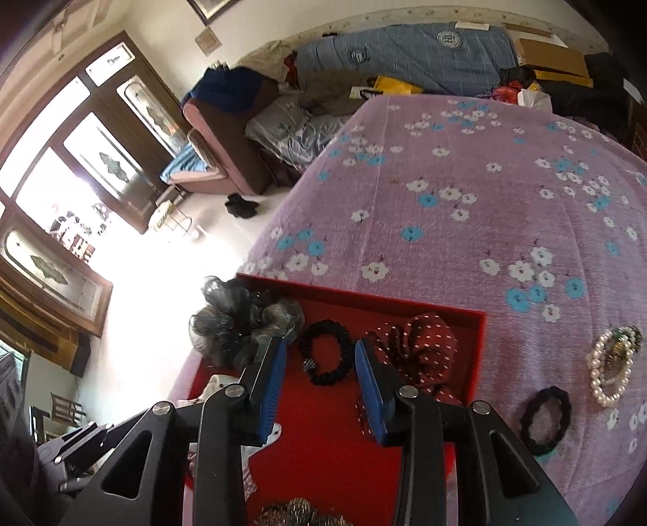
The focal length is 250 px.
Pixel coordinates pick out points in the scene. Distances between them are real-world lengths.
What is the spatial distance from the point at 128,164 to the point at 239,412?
3.48 metres

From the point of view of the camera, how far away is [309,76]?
1270 millimetres

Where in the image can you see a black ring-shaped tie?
[546,419]

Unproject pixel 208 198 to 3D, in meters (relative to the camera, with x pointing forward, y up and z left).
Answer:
(2.211, 0.809, 1.111)

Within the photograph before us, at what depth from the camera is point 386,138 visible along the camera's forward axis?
0.34 m

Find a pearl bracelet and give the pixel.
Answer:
(611, 364)

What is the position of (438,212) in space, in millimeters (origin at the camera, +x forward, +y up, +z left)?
(244, 74, -131)

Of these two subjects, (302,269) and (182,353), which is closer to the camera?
(302,269)

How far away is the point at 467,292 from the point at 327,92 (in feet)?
5.12

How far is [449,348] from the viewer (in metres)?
0.15

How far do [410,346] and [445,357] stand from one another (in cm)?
2.8

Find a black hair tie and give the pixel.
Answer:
(328, 352)

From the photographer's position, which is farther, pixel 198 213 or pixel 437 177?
pixel 198 213

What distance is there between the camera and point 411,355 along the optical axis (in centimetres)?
16.1

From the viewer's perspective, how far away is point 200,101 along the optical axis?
1064 millimetres

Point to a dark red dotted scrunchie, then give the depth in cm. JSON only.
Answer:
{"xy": [417, 344], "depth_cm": 16.2}

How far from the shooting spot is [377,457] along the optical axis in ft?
0.50

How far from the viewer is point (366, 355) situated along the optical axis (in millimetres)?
101

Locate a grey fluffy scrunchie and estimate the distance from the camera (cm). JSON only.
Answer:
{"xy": [239, 324], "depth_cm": 20.8}

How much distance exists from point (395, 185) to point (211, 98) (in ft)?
4.74

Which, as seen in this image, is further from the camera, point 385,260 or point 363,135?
point 363,135

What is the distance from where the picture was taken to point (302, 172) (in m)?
1.39
